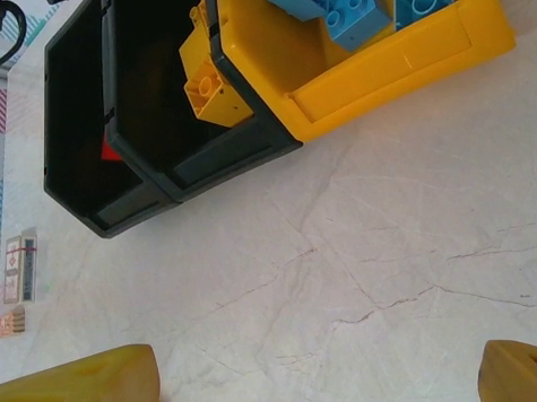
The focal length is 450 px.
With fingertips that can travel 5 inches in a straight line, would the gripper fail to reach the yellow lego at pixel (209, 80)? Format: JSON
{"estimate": true}

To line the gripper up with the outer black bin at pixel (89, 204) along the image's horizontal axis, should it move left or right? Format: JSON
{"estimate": "left"}

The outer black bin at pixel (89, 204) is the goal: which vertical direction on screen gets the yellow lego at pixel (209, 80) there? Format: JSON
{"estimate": "down"}

